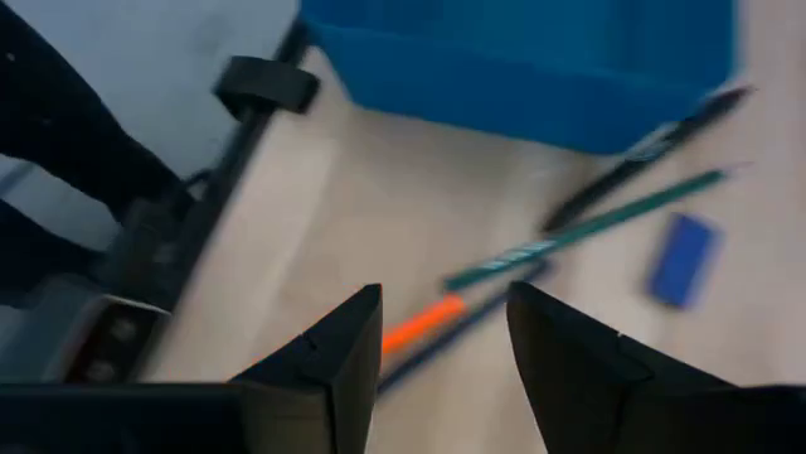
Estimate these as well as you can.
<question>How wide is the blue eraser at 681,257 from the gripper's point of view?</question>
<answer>2.4cm</answer>
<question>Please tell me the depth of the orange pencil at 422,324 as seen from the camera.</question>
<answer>19.5cm</answer>
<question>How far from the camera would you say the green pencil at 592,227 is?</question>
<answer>20.8cm</answer>
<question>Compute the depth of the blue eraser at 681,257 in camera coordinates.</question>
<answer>19.7cm</answer>
